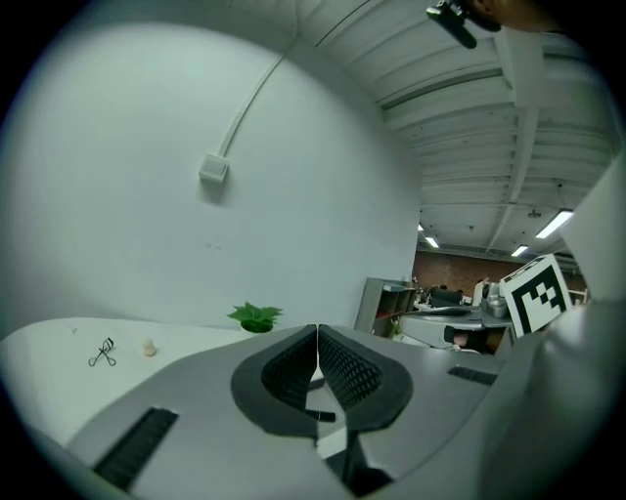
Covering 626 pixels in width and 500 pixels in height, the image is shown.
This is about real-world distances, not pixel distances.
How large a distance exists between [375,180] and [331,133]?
48.1 cm

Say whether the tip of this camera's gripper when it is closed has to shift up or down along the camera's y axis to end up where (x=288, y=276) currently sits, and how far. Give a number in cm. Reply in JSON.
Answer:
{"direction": "down", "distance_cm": 6.3}

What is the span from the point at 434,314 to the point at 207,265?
637 mm

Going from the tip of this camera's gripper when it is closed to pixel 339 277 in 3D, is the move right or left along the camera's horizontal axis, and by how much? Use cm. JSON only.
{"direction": "right", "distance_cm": 13.5}

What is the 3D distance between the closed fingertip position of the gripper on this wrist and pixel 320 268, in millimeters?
673

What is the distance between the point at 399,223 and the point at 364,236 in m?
0.605

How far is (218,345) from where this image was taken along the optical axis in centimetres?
40.3

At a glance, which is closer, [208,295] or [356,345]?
[356,345]

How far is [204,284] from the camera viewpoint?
47.0cm

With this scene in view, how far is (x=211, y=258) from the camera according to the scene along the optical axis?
18.89 inches

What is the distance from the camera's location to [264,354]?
64mm

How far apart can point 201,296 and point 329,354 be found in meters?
0.586

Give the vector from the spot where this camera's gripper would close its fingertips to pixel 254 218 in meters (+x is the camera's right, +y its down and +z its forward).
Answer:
(-0.254, -0.188, 0.450)

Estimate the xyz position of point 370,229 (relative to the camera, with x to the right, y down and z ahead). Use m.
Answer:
(0.387, -0.157, 1.018)

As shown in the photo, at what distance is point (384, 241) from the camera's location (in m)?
1.162

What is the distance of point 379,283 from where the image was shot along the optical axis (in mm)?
972

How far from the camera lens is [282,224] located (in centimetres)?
63.2

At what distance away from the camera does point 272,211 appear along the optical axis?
599mm

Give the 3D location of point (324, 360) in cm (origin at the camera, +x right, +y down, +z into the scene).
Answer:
(0.6, 7.9, 9.3)

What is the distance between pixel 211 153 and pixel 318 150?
51.6cm

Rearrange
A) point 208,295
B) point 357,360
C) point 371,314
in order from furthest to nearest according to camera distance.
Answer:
point 371,314 → point 208,295 → point 357,360

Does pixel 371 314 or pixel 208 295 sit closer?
pixel 208 295

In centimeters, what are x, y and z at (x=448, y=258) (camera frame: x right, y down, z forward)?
(476.7, 23.2, 429.8)

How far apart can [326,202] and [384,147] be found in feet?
3.016

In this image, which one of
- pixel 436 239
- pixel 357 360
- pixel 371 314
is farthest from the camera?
pixel 436 239

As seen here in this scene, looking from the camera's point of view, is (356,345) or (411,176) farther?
(411,176)

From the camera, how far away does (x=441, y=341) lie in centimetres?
11.7
